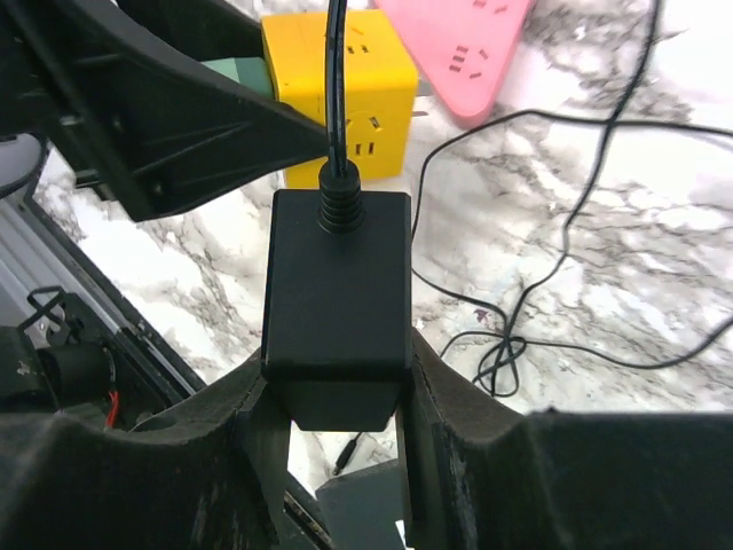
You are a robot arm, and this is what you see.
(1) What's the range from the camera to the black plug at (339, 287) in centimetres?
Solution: 9.4 centimeters
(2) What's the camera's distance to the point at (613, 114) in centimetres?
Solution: 28.2 centimeters
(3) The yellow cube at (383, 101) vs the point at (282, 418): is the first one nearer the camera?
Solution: no
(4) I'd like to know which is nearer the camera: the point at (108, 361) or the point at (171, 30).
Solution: the point at (171, 30)
